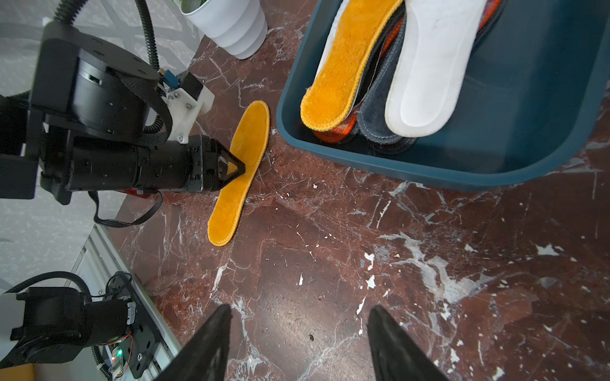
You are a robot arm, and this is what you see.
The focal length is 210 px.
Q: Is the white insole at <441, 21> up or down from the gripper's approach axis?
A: Up.
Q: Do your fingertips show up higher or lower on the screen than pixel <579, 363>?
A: Higher.
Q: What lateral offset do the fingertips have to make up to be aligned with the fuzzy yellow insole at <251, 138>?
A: Left 0.082 meters.
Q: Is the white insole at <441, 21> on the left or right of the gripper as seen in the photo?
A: Right.
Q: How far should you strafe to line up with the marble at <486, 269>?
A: Right 0.164 meters.
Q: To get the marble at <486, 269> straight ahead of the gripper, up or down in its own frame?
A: Down.
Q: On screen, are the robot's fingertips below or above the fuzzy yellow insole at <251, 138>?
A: Below.
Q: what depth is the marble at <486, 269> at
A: About 0.187 meters.
